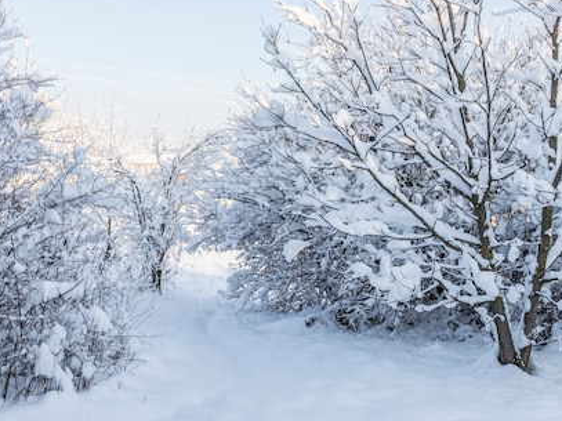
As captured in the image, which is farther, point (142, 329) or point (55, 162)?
point (142, 329)

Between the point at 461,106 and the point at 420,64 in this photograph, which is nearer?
the point at 461,106

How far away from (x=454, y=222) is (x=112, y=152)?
12.0 m

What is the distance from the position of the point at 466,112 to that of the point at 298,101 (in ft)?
14.8

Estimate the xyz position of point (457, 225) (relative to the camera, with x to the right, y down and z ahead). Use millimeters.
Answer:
(1941, 158, 6002)

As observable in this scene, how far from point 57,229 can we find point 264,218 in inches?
186

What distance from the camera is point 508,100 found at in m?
4.70

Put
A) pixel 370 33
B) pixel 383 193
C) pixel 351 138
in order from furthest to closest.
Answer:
pixel 370 33 > pixel 383 193 > pixel 351 138

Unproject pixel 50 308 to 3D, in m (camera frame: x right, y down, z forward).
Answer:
(-1.87, 0.80, 4.09)

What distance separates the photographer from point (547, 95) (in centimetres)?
438

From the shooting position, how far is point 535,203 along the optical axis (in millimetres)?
4200

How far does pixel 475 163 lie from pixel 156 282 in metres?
11.3

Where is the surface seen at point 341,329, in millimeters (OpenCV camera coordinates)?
(873, 1736, 7877)

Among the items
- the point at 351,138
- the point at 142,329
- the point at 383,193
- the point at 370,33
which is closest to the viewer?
the point at 351,138

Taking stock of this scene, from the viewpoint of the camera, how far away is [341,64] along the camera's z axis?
5.75m

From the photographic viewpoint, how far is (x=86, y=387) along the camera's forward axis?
422 centimetres

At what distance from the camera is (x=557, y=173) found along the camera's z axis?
4.06 m

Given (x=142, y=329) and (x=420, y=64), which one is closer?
(x=420, y=64)

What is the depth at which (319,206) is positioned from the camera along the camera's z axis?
13.2ft

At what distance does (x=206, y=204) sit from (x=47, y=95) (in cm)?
699

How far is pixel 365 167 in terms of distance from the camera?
364 centimetres

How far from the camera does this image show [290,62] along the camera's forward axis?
3383 mm

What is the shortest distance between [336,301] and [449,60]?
16.1ft
